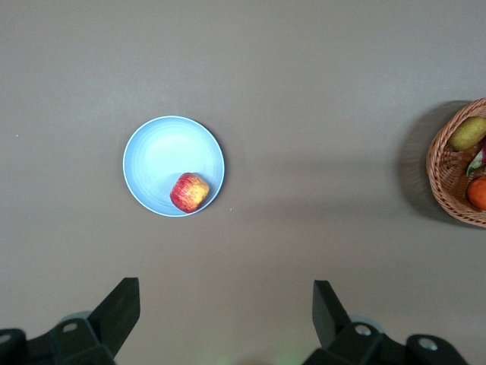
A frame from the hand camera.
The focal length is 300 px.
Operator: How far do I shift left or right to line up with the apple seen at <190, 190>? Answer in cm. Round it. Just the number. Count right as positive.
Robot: -9
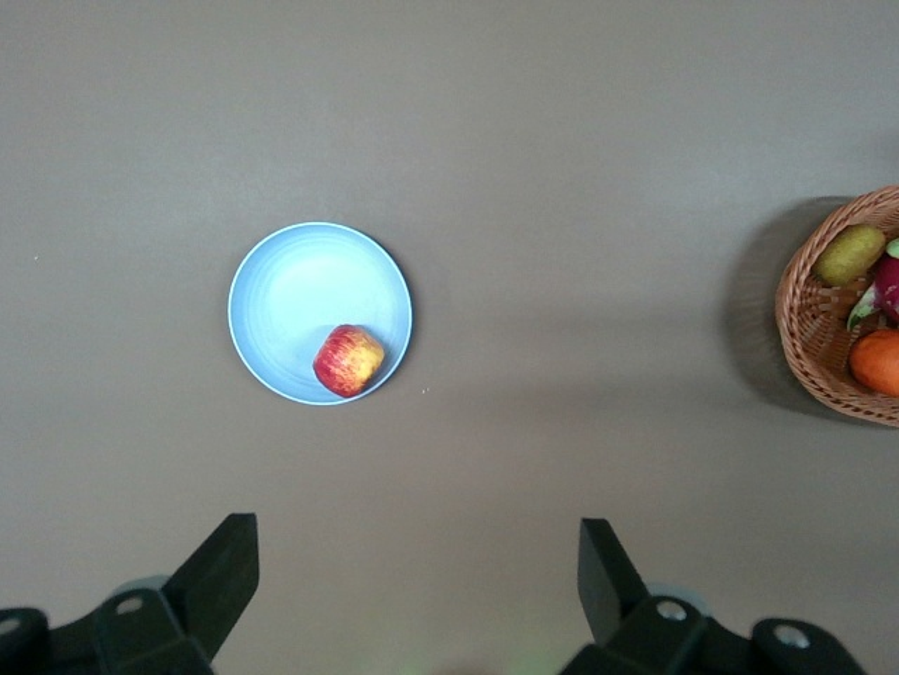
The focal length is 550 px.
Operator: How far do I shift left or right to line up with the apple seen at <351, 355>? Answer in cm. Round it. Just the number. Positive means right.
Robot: -9
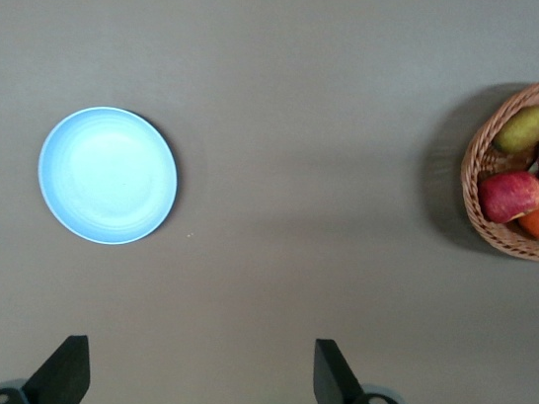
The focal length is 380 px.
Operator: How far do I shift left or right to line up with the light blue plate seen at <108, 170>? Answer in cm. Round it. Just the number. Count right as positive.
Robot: -16
